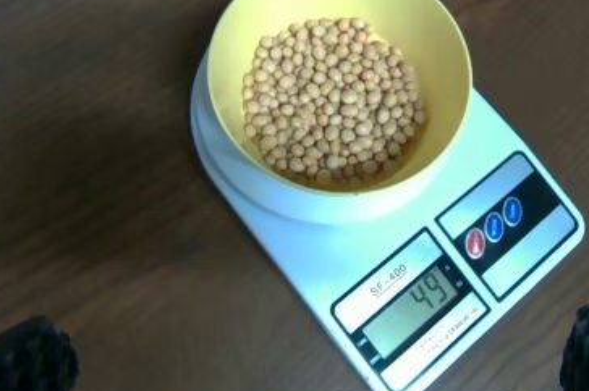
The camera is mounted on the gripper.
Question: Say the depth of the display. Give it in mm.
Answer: 269 mm

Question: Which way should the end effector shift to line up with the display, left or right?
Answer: right

